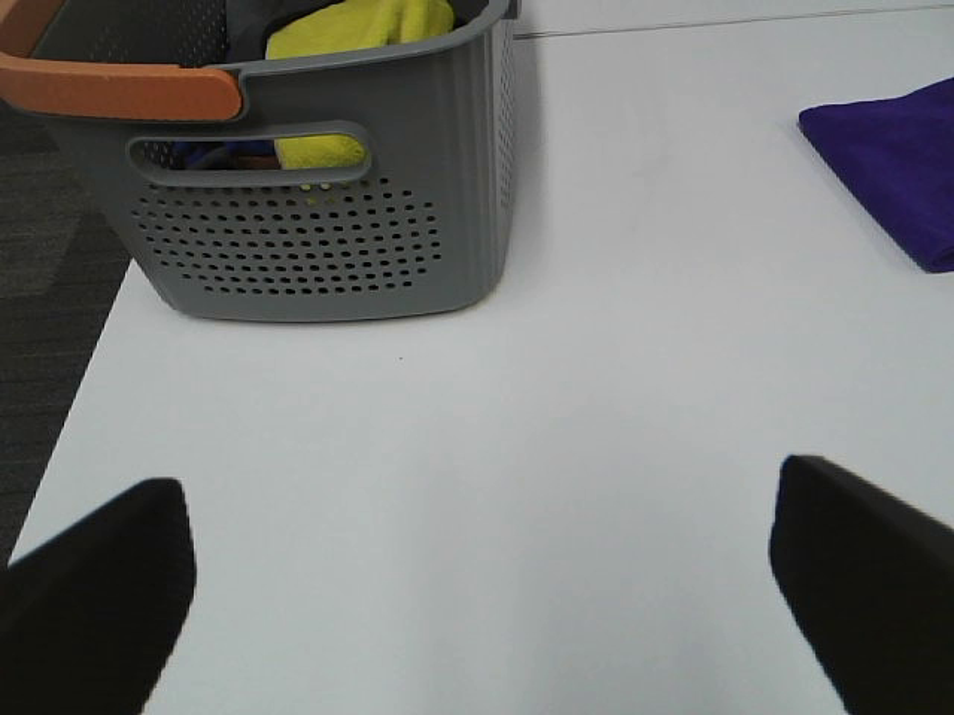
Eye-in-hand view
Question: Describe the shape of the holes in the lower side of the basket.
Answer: The holes are small and rounded.

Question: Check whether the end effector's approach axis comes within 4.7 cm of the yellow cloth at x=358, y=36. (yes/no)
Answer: no

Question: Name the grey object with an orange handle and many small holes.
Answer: A laundry basket

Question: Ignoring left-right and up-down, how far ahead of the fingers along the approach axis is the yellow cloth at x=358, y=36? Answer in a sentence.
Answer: Along where the gripper points, the separation between its tips and the yellow cloth at x=358, y=36 is 37.4 cm.

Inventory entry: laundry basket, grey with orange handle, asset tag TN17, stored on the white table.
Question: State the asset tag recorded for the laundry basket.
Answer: TN17

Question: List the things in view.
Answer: Laundry basket, cloths, white table, dark gripper fingers

